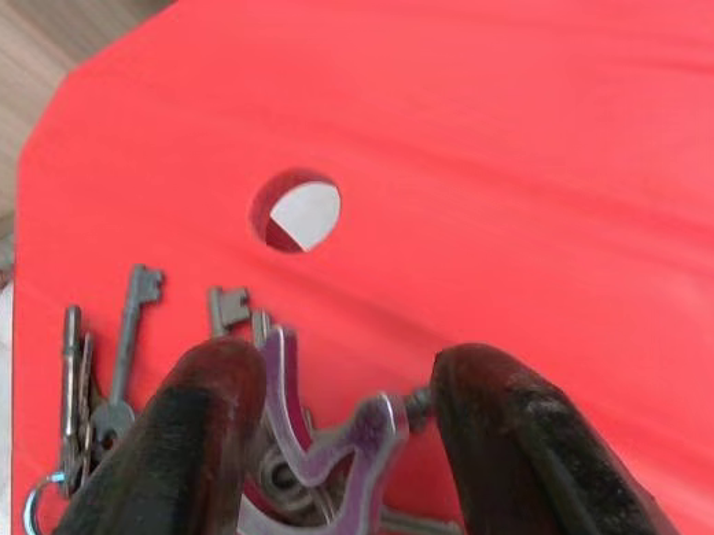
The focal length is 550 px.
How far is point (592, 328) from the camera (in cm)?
11.8
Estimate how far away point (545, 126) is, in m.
0.14
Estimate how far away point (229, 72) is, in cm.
20.0
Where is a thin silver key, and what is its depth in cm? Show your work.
Position in the image: (114, 417)
Edge pixels: (105, 444), (153, 269)
Apparent size = √((153 − 105)² + (444 − 269)²) = 181 px
Real size ≈ 5.6 cm
Depth = focal length × real size / apparent size = 550 × 5.6 / 181 = 17.0 cm
